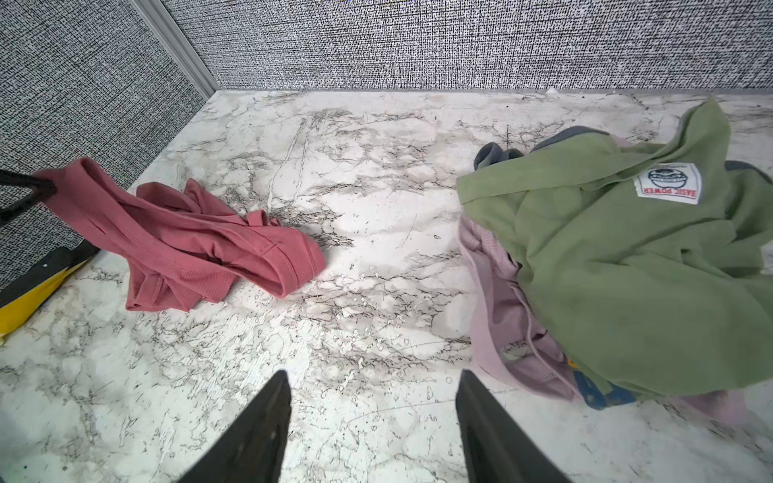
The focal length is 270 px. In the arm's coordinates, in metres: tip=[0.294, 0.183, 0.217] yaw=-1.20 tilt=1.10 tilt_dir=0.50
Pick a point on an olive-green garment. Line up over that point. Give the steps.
Olive-green garment: at (648, 290)
Spot straight below the gripper: (423, 417)
Gap right in the picture ≈ 0.159 m
Gap up in the picture ≈ 0.056 m
Picture right, in the arm's axes = (cos(yaw), sin(yaw)) = (cos(-1.20), sin(-1.20)) = (0.362, -0.932)
Picture up, in the arm's axes = (-sin(yaw), cos(yaw)) = (0.932, 0.362)
Move = gap right × picture right + gap up × picture up = 0.159 × (0.362, -0.932) + 0.056 × (0.932, 0.362) = (0.110, -0.128) m
Goal = tip + move = (0.294, 0.183) + (0.110, -0.128) = (0.404, 0.055) m
Distance to move = √(0.110² + (-0.128)²) = 0.169 m
Lined up to begin with (within 0.02 m)? 0.169 ≥ 0.02, so no
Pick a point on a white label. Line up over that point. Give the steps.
White label: at (669, 182)
Spot straight below the gripper: (423, 417)
Gap right in the picture ≈ 0.216 m
Gap up in the picture ≈ 0.137 m
Picture right, in the arm's axes = (cos(yaw), sin(yaw)) = (cos(-1.20), sin(-1.20)) = (0.362, -0.932)
Picture up, in the arm's axes = (-sin(yaw), cos(yaw)) = (0.932, 0.362)
Move = gap right × picture right + gap up × picture up = 0.216 × (0.362, -0.932) + 0.137 × (0.932, 0.362) = (0.206, -0.152) m
Goal = tip + move = (0.294, 0.183) + (0.206, -0.152) = (0.500, 0.031) m
Distance to move = √(0.206² + (-0.152)²) = 0.256 m
Lined up to begin with (within 0.02 m)? 0.256 ≥ 0.02, so no
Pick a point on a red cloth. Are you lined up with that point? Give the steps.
Red cloth: at (189, 245)
Spot straight below the gripper: (423, 417)
Gap right in the picture ≈ -0.279 m
Gap up in the picture ≈ 0.179 m
Picture right, in the arm's axes = (cos(yaw), sin(yaw)) = (cos(-1.20), sin(-1.20)) = (0.362, -0.932)
Picture up, in the arm's axes = (-sin(yaw), cos(yaw)) = (0.932, 0.362)
Move = gap right × picture right + gap up × picture up = -0.279 × (0.362, -0.932) + 0.179 × (0.932, 0.362) = (0.066, 0.325) m
Goal = tip + move = (0.294, 0.183) + (0.066, 0.325) = (0.360, 0.508) m
Distance to move = √(0.066² + 0.325²) = 0.332 m
Lined up (within 0.02 m)? 0.332 ≥ 0.02, so no
